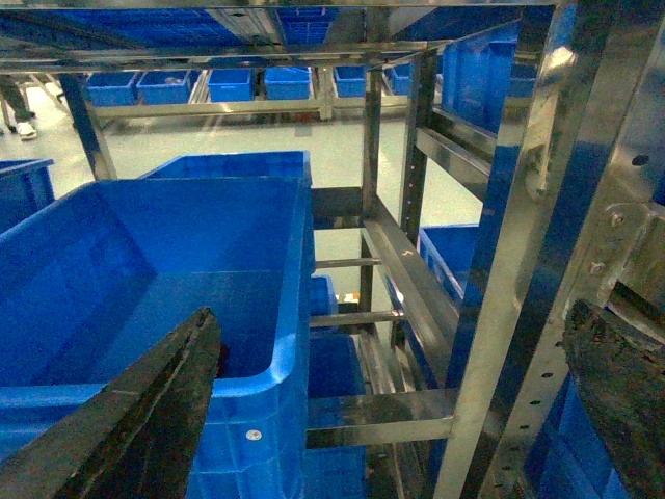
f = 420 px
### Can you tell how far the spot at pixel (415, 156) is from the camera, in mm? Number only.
961

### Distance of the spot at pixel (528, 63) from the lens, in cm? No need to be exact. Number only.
28

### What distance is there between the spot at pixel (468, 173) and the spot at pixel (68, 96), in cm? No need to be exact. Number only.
87

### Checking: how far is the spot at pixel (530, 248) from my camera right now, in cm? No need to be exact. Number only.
33

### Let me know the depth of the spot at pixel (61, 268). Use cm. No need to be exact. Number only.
55

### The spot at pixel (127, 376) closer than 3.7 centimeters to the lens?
No

